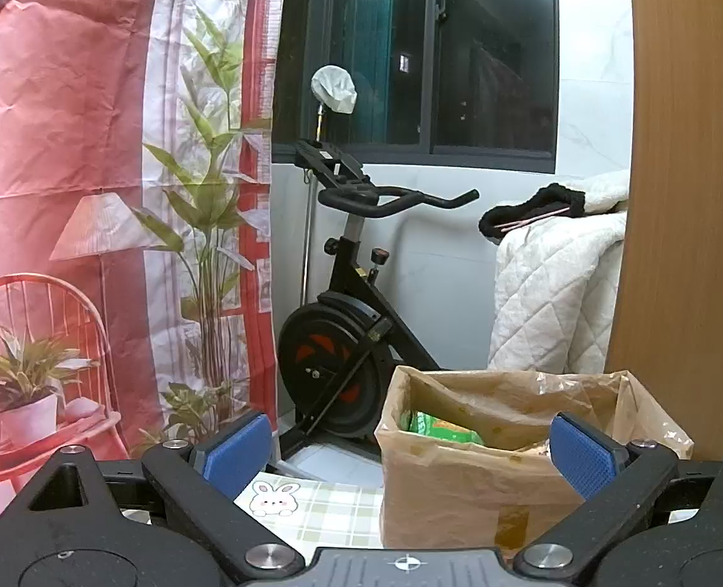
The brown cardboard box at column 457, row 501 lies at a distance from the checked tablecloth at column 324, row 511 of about 11.6 in.
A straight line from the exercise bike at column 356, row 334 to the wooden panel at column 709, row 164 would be 41.4 in long.
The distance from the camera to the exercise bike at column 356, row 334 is 55.1 in.
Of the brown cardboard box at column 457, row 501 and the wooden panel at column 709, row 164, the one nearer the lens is the brown cardboard box.
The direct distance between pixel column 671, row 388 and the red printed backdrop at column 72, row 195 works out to 45.3 in.
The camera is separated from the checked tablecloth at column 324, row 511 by 23.8 in.
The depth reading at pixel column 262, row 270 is 47.7 in.
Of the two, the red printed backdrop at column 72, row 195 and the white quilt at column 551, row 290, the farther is the white quilt.
